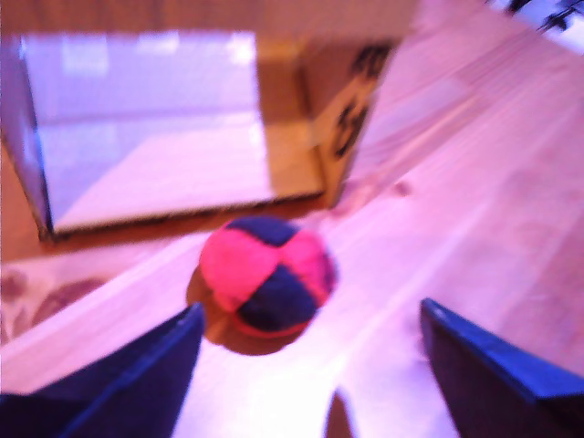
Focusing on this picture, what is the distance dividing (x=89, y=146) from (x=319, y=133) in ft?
0.370

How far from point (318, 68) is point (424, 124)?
112 mm

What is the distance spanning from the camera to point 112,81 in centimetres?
19.7

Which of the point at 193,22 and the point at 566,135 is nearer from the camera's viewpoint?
the point at 193,22

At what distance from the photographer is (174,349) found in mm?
105

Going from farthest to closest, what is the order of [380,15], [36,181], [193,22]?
[36,181] > [380,15] > [193,22]

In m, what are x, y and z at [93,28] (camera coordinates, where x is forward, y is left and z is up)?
(0.116, 0.057, 0.055)

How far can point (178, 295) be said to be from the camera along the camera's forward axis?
183 mm

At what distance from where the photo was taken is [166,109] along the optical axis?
203mm

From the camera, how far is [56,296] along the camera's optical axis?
173mm

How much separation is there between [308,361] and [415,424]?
0.049m

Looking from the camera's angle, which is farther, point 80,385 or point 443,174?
point 443,174

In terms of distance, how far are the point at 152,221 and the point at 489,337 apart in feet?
0.506

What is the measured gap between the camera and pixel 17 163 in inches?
6.03

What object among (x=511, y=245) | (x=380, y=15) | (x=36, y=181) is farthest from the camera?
(x=511, y=245)

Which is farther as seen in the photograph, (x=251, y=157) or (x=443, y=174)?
(x=443, y=174)

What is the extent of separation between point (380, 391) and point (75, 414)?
0.437 ft

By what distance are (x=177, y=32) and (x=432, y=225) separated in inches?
6.68

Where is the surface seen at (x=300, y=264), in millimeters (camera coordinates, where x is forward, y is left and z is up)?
(153, -2, -16)

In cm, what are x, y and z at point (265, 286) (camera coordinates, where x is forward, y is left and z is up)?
(14.8, 1.0, -2.3)

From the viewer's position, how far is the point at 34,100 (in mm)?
185

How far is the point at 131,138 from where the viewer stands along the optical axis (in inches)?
7.72

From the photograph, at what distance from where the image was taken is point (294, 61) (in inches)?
8.93
